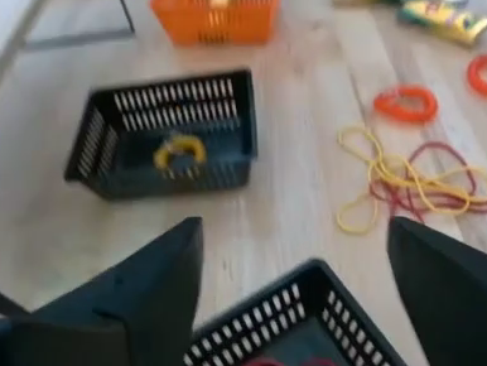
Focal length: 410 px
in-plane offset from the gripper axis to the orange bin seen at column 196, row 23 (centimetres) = 8.5 to the left / 4.2 up
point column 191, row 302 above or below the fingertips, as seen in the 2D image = below
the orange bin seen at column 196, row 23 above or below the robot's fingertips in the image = above
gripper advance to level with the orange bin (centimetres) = 42.5
